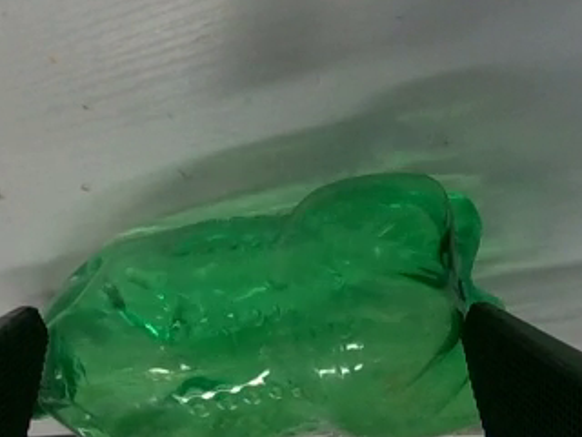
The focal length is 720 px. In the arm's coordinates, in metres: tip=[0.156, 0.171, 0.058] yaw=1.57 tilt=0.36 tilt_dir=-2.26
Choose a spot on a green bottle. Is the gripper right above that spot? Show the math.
Green bottle: pixel (220, 335)
Where the gripper would land: (266, 279)
Error right in the image ≈ -0.008 m
Error up in the image ≈ -0.011 m
Image right, in the arm's axes = (cos(yaw), sin(yaw)) = (cos(1.57), sin(1.57)) = (0.001, 1.000)
Image up, in the arm's axes = (-sin(yaw), cos(yaw)) = (-1.000, 0.001)
Move = error right × image right + error up × image up = -0.008 × (0.001, 1.000) + (-0.011) × (-1.000, 0.001) = (0.011, -0.008) m
New position = tip + move = (0.156, 0.171) + (0.011, -0.008) = (0.167, 0.163) m
Distance to move = √(0.011² + (-0.008)²) = 0.014 m
Lined up (within 0.02 m)? 0.014 < 0.02, so yes
